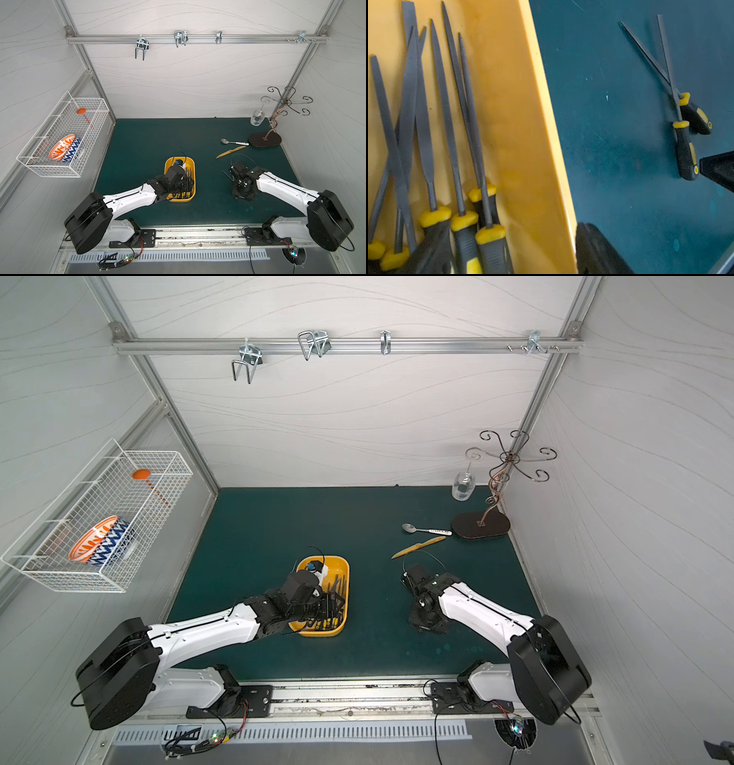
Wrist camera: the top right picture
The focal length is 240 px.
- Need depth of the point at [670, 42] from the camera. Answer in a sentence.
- The depth of the point at [670, 42] is 29.8 centimeters.
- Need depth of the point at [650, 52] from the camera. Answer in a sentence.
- The depth of the point at [650, 52] is 27.3 centimeters.
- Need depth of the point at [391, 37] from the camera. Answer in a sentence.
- The depth of the point at [391, 37] is 12.0 centimeters.
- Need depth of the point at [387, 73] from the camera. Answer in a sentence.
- The depth of the point at [387, 73] is 11.9 centimeters.
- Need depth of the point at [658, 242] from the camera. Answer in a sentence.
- The depth of the point at [658, 242] is 26.2 centimeters.
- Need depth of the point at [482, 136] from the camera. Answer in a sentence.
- The depth of the point at [482, 136] is 15.1 centimeters.
